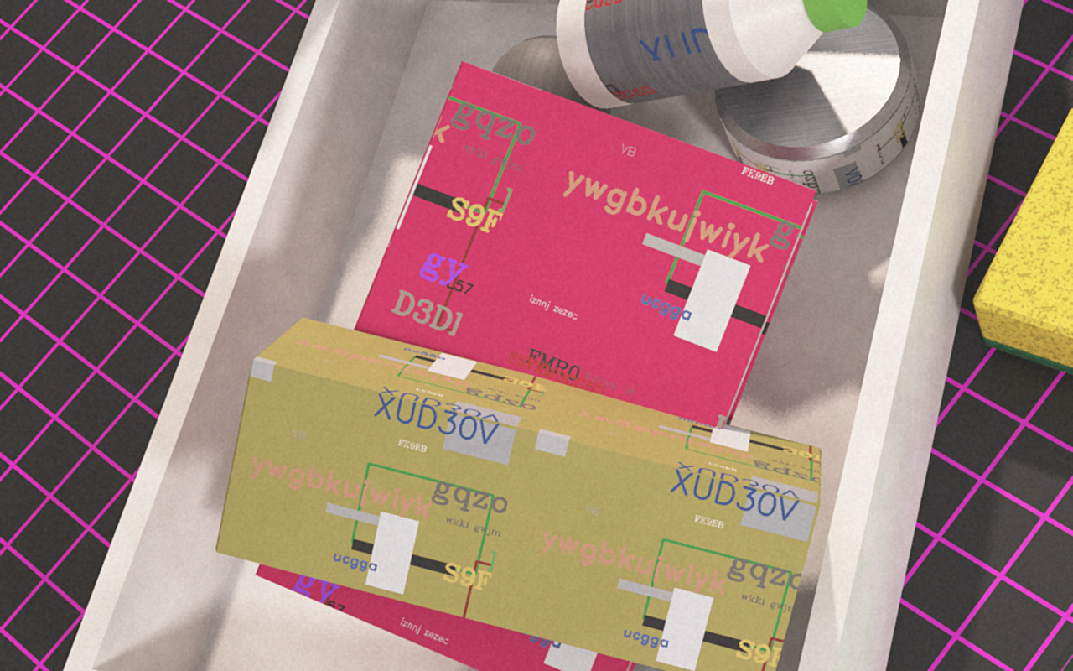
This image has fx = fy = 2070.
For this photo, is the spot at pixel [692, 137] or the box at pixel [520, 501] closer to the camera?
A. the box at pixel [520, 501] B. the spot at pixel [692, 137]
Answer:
A. the box at pixel [520, 501]
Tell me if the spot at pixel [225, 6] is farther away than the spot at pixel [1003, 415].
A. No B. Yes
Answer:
B. Yes
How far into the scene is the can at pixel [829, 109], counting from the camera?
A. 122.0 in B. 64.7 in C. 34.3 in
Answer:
C. 34.3 in
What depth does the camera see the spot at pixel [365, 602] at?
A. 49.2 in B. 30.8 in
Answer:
B. 30.8 in
